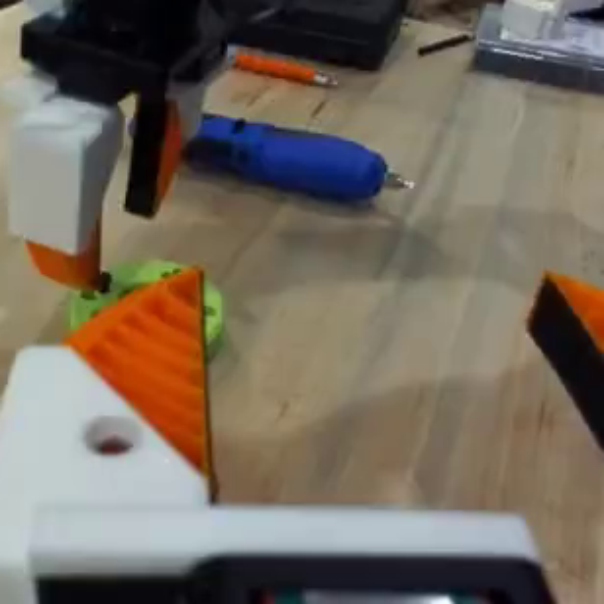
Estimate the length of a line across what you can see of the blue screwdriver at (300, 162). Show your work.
Physical span ≈ 4.4 cm
Edges: (293, 190), (308, 133)
Span in pixels = √((308 - 293)² + (190 - 133)²) = 59 px
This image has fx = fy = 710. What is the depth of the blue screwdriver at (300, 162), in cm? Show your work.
Depth = focal length · physical span / span in pixels = 710 · 4.4 / 59 = 52.9 cm
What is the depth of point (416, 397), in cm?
39.2
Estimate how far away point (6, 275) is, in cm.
45.3
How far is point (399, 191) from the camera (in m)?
0.57
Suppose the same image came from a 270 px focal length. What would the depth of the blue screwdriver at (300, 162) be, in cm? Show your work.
Depth = focal length · physical span / span in pixels = 270 · 4.4 / 59 = 20.1 cm
